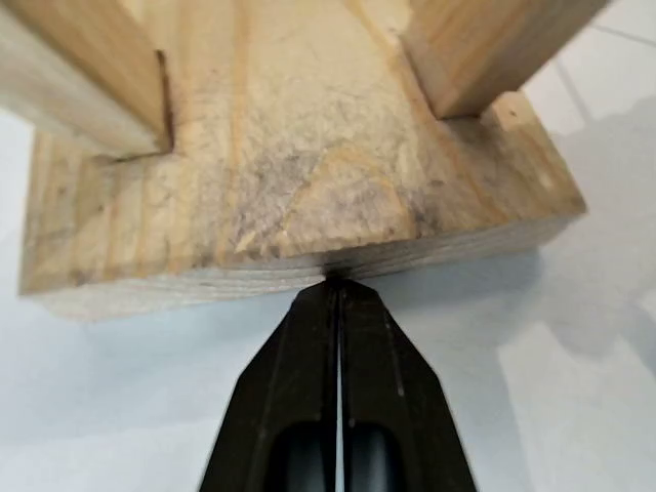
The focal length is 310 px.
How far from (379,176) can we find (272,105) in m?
0.04

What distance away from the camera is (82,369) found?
0.10 metres

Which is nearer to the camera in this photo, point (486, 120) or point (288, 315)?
point (288, 315)

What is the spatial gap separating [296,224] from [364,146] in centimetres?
2.9

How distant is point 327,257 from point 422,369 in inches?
1.33

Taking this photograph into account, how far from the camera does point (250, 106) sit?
8.6 cm

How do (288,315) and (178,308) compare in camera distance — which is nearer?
(288,315)

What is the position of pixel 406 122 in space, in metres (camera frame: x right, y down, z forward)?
(0.020, -0.041, 0.087)

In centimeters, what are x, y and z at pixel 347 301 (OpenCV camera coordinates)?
(0.3, 0.8, 7.1)

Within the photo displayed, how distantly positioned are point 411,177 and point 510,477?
0.288 feet

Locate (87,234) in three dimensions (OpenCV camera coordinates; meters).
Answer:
(-0.060, -0.008, 0.075)

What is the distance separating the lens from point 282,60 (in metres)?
0.09

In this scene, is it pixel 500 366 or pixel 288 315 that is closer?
pixel 288 315

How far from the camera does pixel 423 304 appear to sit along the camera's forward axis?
9.9cm

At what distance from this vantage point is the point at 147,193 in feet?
0.26

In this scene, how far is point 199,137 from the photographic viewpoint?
0.271ft

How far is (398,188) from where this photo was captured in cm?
8.0

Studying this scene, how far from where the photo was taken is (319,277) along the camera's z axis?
0.09 meters

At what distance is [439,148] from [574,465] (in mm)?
99

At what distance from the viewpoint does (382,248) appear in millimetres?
79

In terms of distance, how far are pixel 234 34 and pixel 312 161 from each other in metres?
0.05
